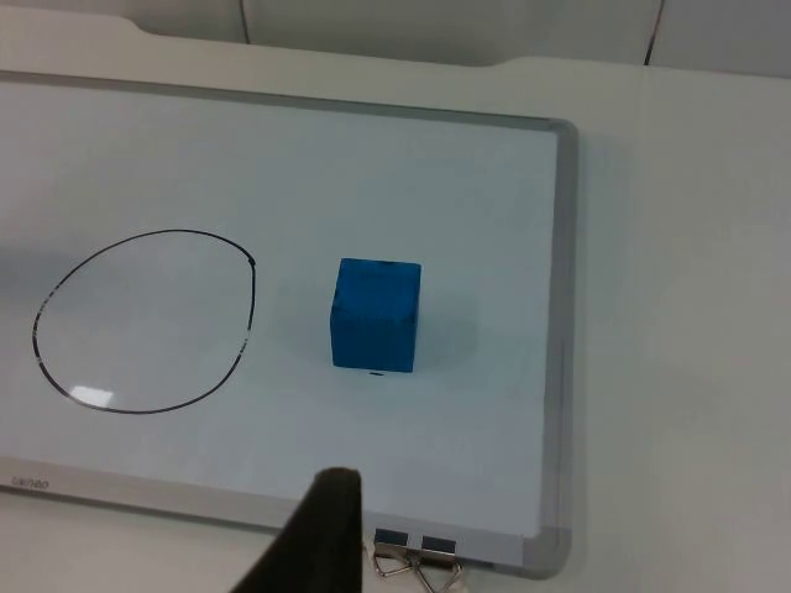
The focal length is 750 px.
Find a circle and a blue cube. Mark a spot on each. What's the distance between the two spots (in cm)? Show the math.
Circle: at (141, 332), depth ~ 49.1 cm
Blue cube: at (377, 293), depth ~ 44.1 cm
Gap across the image ~ 15.6 cm
Depth gap = 49.1 - 44.1 = 5.0 cm
Distance = sqrt(gap across the image**2 + depth gap**2) = sqrt(15.6**2 + 5.0**2) = 16.4 cm
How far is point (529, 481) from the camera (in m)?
0.419
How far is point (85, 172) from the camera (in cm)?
60.0
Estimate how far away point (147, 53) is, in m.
0.723
